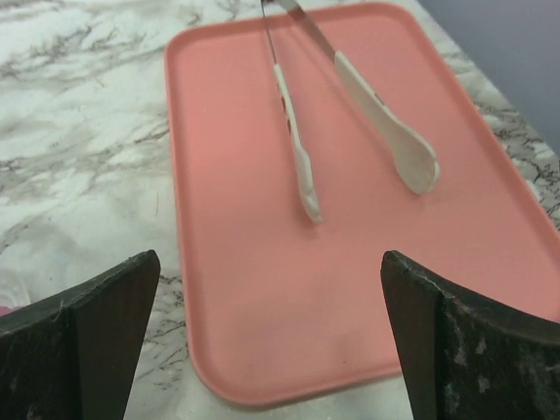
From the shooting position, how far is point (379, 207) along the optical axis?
0.822 feet

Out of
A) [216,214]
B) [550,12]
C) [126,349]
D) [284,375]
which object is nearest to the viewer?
[126,349]

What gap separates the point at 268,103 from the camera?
0.303 m

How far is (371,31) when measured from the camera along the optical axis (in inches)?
13.65

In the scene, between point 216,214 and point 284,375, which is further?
point 216,214

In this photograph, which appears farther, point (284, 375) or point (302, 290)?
point (302, 290)

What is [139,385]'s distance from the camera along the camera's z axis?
0.198 m

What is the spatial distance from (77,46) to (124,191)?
0.182m

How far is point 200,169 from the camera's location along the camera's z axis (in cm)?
27.0

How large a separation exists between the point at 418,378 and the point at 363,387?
0.323 feet

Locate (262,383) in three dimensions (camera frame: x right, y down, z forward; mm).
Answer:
(-9, 89, 196)

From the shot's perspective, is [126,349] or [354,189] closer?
[126,349]

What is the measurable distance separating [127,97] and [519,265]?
30.9 centimetres

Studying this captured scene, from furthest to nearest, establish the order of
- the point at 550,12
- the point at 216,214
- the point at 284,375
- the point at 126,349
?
the point at 550,12 → the point at 216,214 → the point at 284,375 → the point at 126,349

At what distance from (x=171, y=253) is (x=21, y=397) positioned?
6.60 inches

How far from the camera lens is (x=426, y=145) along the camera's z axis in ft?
0.725

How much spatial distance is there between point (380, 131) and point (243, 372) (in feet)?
0.594

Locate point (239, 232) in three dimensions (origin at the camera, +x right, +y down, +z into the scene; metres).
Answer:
(-0.025, 0.014, 0.242)

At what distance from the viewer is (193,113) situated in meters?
0.299

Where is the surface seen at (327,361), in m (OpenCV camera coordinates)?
(0.025, 0.080, 0.201)

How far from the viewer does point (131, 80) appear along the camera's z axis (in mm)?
324

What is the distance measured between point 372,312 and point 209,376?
95 millimetres

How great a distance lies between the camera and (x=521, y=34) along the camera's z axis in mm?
317
